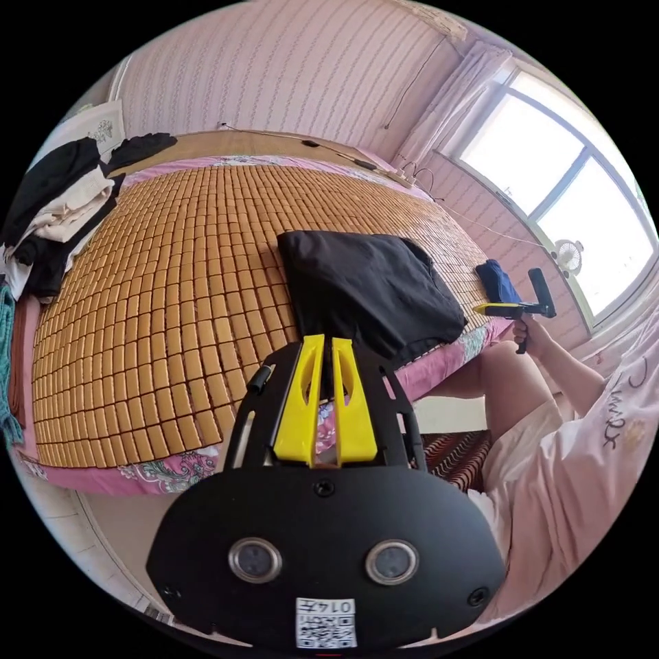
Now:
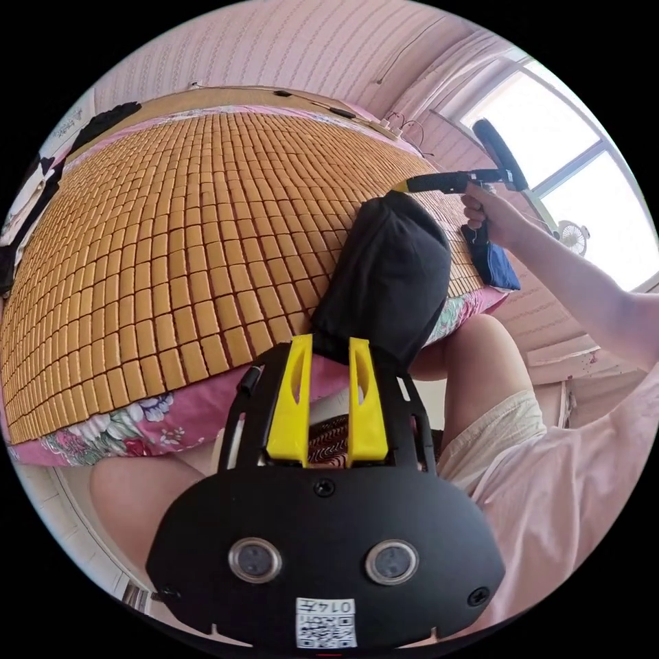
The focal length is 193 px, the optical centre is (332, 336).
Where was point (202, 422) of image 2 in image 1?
hidden
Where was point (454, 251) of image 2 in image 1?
[473, 290]
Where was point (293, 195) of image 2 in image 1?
hidden
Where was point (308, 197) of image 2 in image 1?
hidden
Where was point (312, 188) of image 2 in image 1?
hidden
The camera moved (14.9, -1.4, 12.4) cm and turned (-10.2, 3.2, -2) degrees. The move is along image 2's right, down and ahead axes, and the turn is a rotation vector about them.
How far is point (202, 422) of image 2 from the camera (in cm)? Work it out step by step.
Match in image 1: hidden, so can't triangulate
Depth ~ 17.2 cm
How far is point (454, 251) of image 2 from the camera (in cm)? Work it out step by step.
Match in image 1: (473, 290)
Lens distortion: too large to triangulate
Depth ~ 46.5 cm
